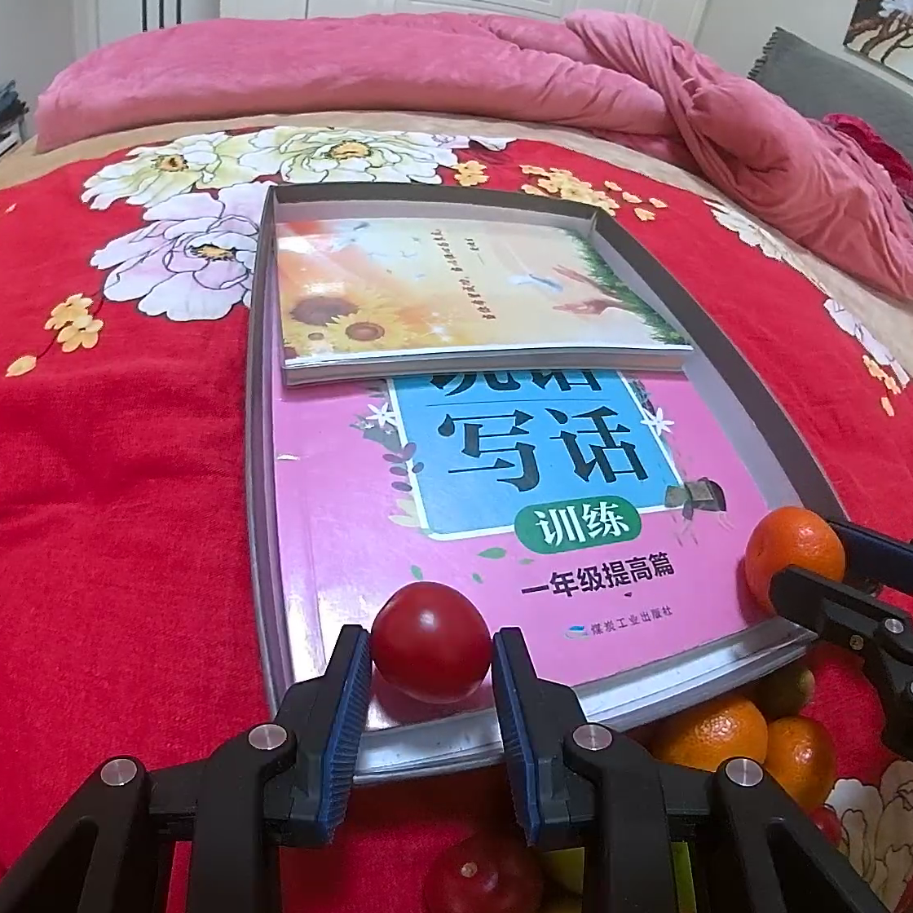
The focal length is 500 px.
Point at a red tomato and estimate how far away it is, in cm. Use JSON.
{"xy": [430, 648], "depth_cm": 10.9}
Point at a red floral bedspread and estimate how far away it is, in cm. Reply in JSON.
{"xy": [39, 485], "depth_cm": 15.2}
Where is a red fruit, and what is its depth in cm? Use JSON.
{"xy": [483, 888], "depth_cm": 9.7}
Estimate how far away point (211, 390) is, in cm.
17.9
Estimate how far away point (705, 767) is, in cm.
11.8
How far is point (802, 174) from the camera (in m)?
0.40
